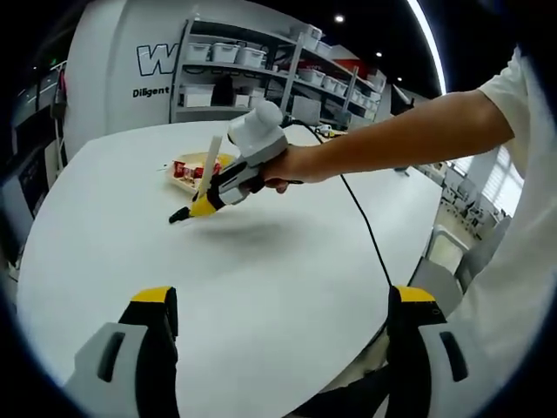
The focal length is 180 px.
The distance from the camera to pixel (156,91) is 1640 mm.
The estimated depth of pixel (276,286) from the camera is 247 mm.
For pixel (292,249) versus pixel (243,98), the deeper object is pixel (243,98).
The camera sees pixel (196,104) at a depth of 1706 mm.
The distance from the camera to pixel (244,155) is 237 mm.
